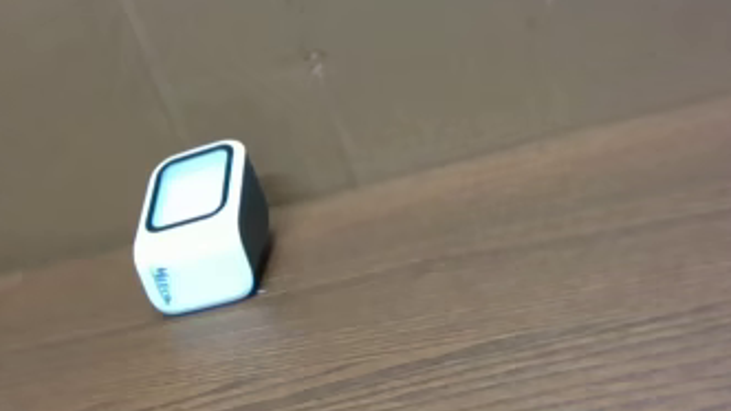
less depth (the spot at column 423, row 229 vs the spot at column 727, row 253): The spot at column 727, row 253
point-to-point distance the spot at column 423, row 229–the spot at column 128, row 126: 30.9 centimetres
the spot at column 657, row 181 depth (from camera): 49.6 centimetres
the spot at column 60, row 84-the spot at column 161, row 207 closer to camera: The spot at column 161, row 207
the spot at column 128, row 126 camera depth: 66.3 centimetres
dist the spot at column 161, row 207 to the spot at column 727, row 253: 38.5 centimetres
